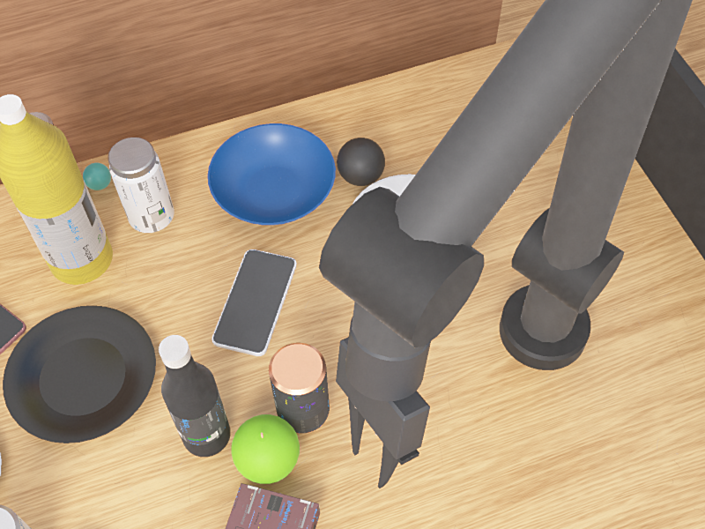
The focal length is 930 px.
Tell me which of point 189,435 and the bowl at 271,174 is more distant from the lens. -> the bowl at 271,174
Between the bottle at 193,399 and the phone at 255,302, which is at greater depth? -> the phone
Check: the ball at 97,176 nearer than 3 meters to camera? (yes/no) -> yes
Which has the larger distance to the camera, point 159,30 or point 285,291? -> point 159,30
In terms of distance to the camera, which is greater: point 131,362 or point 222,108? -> point 222,108
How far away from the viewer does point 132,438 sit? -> about 1.14 meters
